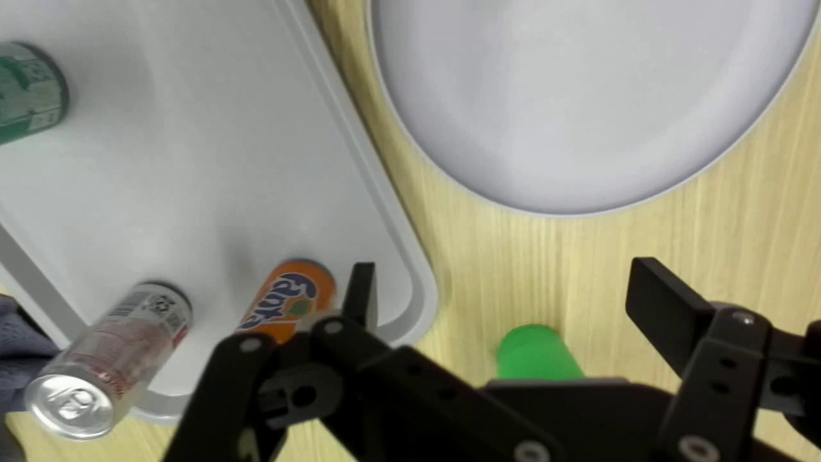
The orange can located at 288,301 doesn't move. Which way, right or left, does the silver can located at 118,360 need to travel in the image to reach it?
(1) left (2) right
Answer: (2) right
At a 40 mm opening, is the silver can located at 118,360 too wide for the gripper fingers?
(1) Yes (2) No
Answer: (1) Yes
